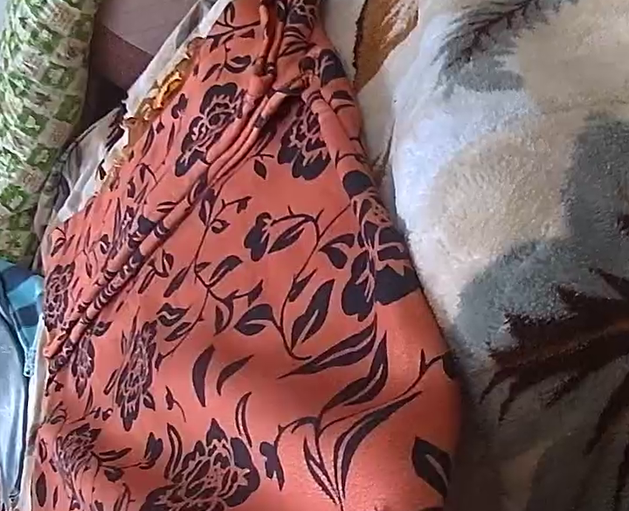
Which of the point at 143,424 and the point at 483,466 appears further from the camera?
the point at 143,424

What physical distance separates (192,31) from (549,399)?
59.6 centimetres

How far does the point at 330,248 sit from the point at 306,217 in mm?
38

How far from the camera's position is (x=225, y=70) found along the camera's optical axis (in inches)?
15.85

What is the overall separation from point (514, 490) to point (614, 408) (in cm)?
3.6

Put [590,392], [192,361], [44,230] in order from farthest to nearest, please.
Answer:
1. [44,230]
2. [192,361]
3. [590,392]

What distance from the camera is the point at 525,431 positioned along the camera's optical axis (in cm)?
13.0

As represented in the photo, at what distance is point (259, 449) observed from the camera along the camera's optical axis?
0.209 metres

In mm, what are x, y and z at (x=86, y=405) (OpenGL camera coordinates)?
(-205, -120, -432)

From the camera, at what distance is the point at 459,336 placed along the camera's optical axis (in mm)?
156

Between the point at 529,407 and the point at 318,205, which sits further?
the point at 318,205

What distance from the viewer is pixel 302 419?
193 mm

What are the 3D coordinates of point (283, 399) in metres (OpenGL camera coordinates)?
(-0.013, -0.058, -0.212)

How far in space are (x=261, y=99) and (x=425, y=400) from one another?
0.758ft

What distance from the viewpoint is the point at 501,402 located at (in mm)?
138

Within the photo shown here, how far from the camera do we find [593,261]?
133 mm

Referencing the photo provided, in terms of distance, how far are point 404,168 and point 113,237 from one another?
0.360m

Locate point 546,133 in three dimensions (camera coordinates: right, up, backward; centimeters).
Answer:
(6.9, 4.1, -15.3)

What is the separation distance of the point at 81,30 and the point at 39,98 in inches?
4.12

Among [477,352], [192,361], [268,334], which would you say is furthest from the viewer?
[192,361]

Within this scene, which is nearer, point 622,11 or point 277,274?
point 622,11

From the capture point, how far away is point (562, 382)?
0.127 m

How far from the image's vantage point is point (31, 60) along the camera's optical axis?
1.990ft
